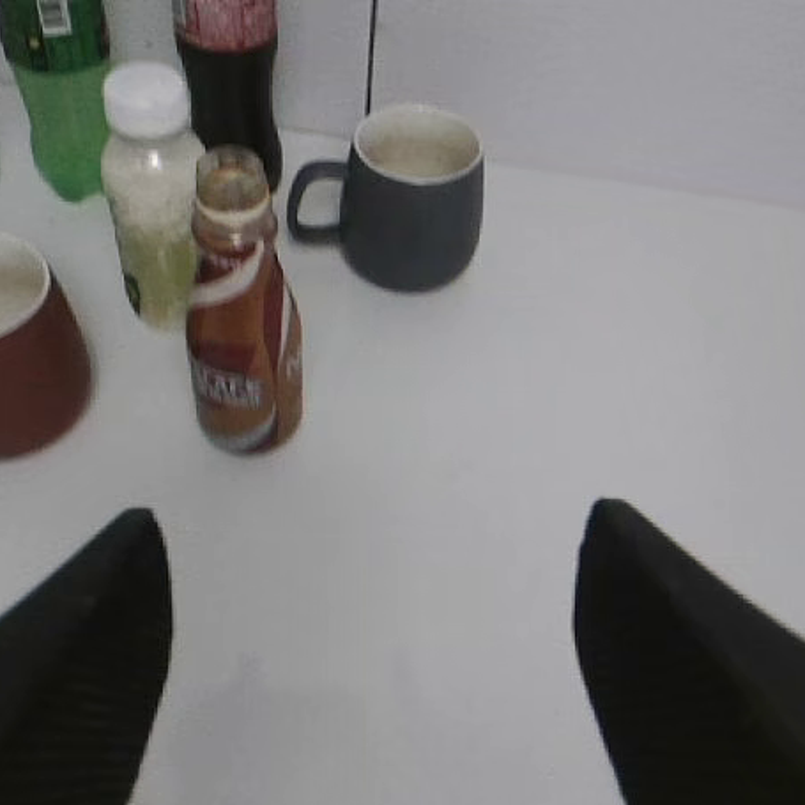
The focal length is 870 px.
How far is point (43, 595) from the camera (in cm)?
9.4
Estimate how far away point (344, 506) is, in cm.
43.5
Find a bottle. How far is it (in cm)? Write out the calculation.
Pixel: (245, 322)
Endpoints: (191, 299), (292, 299)
Size in the image = 292 − 191 = 101 px
Real size ≈ 4.5 cm
Depth = focal length × real size / size in the image = 870 × 4.5 / 101 = 38.8 cm
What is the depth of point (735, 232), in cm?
60.0
